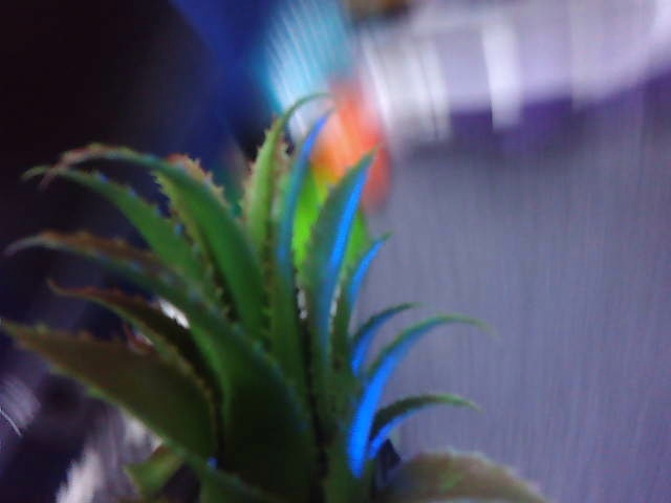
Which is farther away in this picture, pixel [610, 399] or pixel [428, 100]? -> pixel [428, 100]
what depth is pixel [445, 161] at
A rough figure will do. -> 0.40 m
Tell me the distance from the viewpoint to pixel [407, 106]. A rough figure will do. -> 0.42 m
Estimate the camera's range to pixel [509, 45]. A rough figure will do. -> 0.37 m
